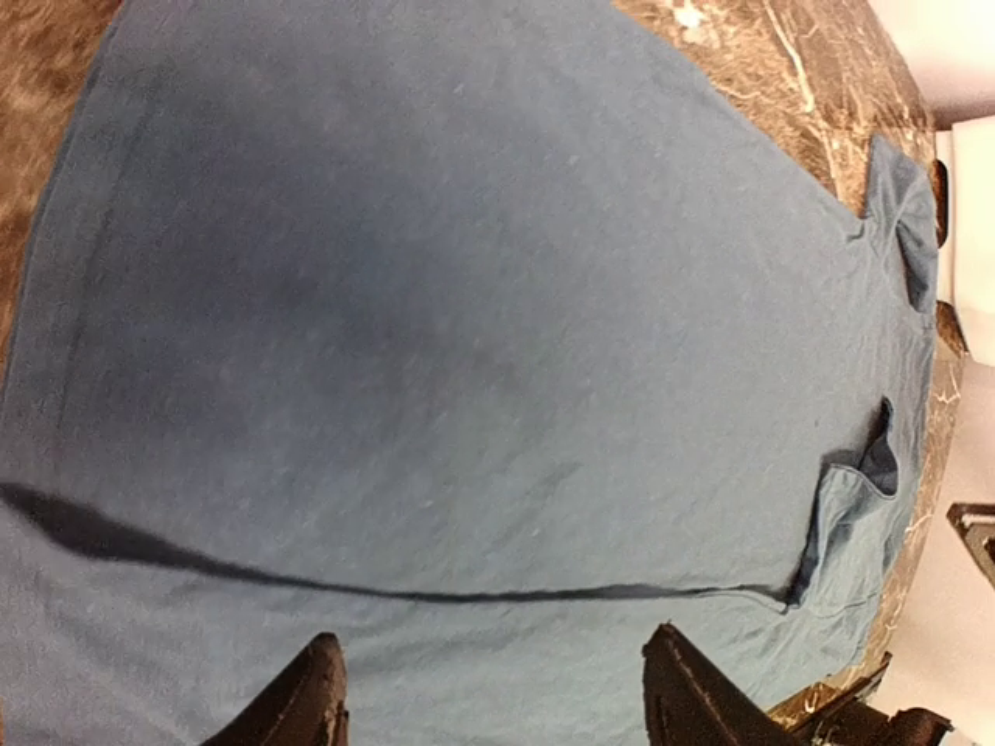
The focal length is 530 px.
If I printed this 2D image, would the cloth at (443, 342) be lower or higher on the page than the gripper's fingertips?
higher

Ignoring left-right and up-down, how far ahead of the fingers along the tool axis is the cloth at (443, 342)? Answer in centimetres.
9.7cm

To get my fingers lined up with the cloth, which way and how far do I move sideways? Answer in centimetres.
left by 1.6cm

